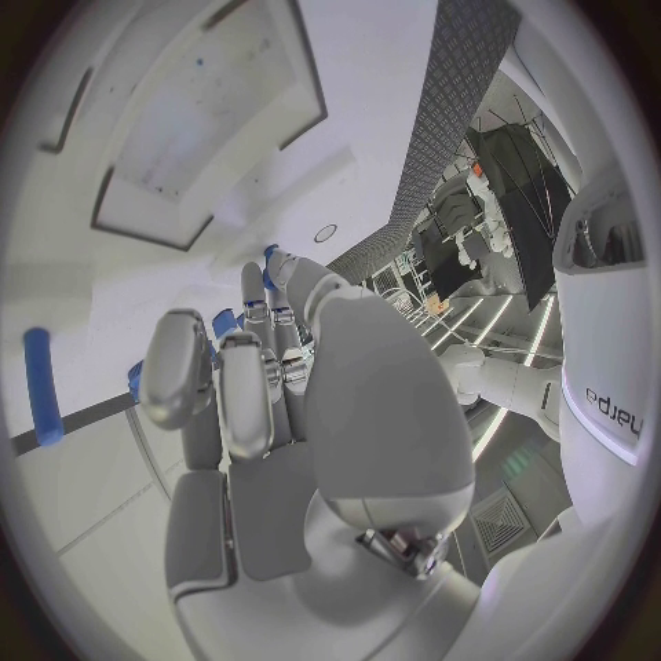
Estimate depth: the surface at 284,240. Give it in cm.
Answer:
13.0 centimetres.
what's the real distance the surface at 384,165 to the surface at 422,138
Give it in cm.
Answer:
3.8 centimetres.
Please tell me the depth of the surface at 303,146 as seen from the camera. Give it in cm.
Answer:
6.9 centimetres.
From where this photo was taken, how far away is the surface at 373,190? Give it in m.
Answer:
0.139 metres.
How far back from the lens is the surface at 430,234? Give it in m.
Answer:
2.184 metres.
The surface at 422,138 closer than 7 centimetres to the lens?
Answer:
Nope.
